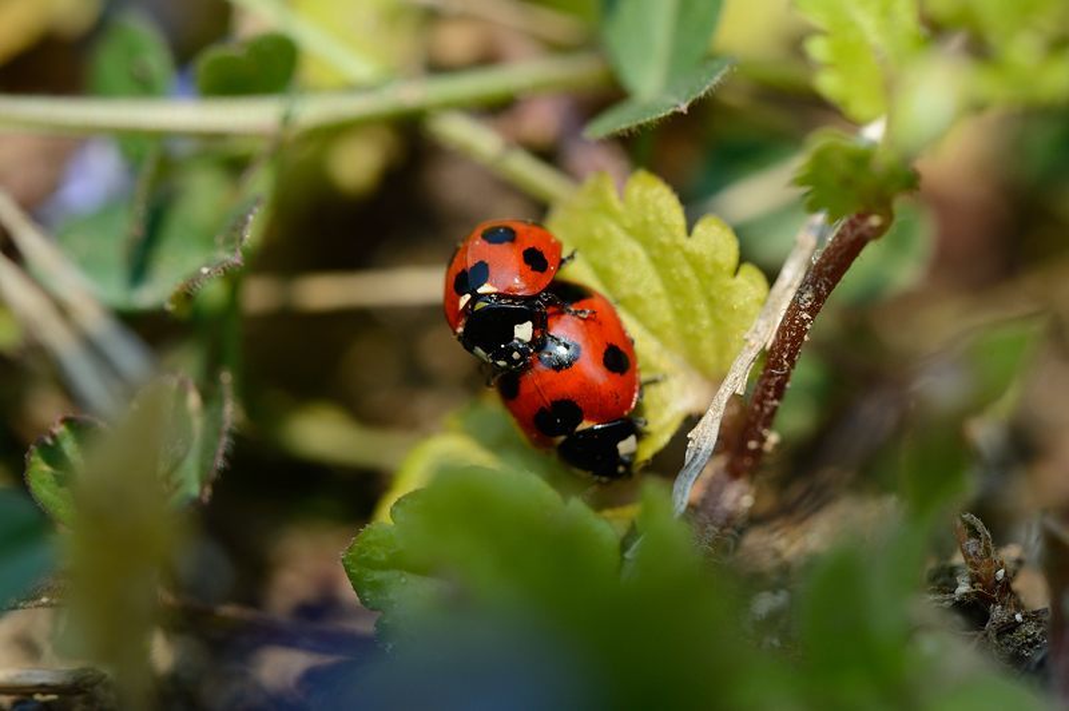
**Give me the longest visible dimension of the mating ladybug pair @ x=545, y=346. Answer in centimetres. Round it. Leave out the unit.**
1

